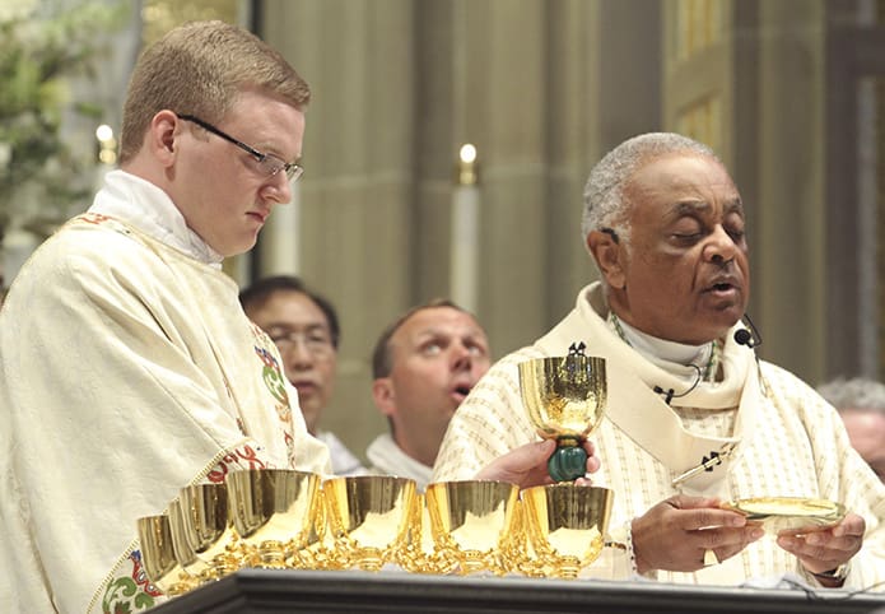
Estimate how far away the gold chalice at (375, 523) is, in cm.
627.5
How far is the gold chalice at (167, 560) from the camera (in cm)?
648.4
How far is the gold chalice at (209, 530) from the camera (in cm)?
627.5
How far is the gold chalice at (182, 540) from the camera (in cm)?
633.3
